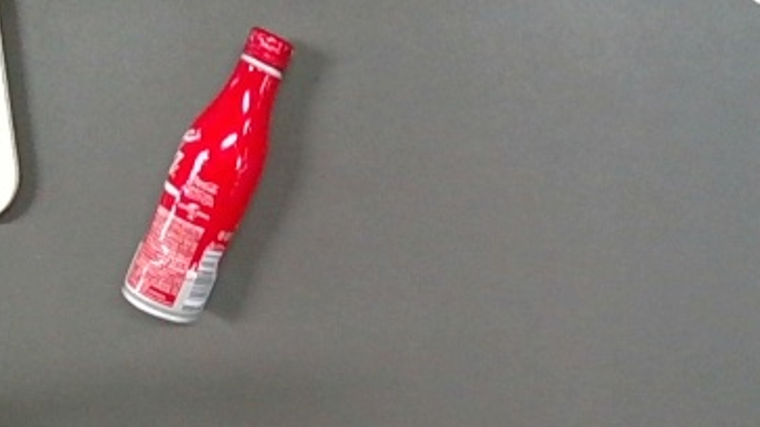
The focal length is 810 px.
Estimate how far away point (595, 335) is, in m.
0.537
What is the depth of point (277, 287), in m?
0.544
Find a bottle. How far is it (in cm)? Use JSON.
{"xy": [222, 151], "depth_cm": 48.0}
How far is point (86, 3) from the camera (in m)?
0.511
